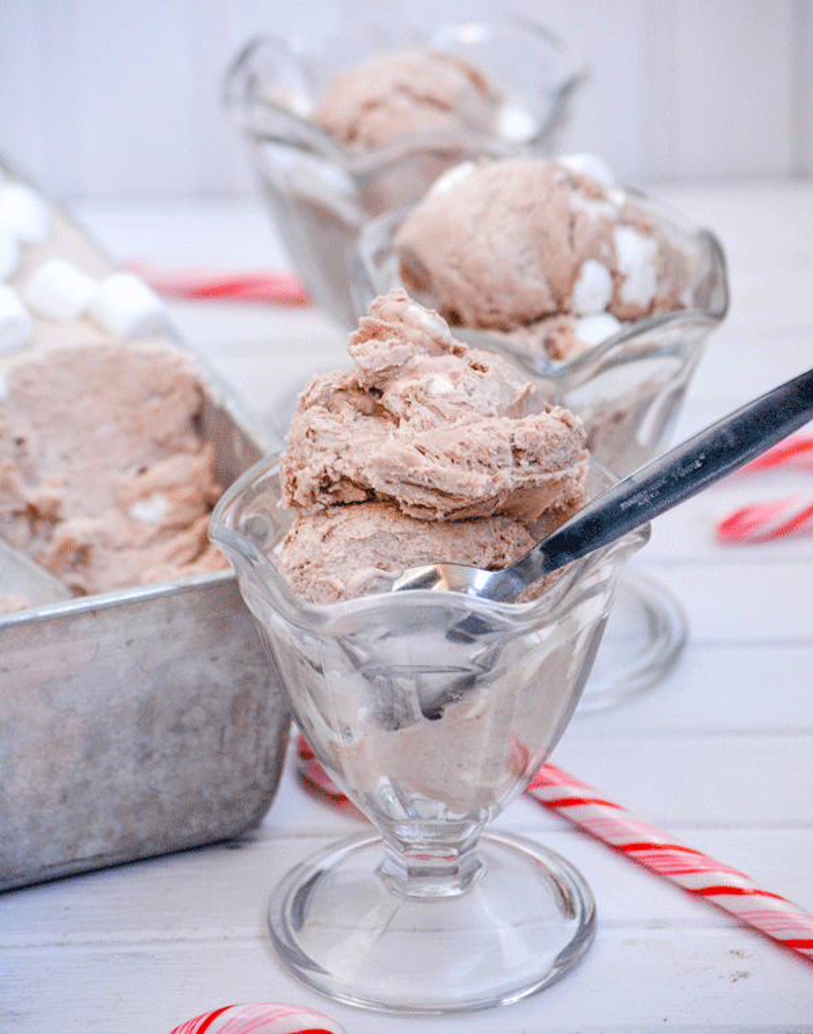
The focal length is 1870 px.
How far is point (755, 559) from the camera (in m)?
0.530
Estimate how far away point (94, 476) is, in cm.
48.6
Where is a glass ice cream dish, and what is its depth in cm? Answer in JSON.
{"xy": [426, 770], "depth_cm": 35.4}
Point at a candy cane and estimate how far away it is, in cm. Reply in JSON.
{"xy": [225, 285], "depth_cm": 75.8}
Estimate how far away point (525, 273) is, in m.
0.461
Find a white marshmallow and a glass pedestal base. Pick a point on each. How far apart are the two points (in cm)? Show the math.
White marshmallow: pixel (636, 266), depth ≈ 46.5 cm
Glass pedestal base: pixel (432, 933), depth ≈ 37.5 cm
Offset across the image ≈ 15.5 cm
Depth offset = 46.5 − 37.5 = 9.0 cm
Straight-line distance = √(offset across the image² + depth offset²) = √(15.5² + 9.0²) = 17.9 cm
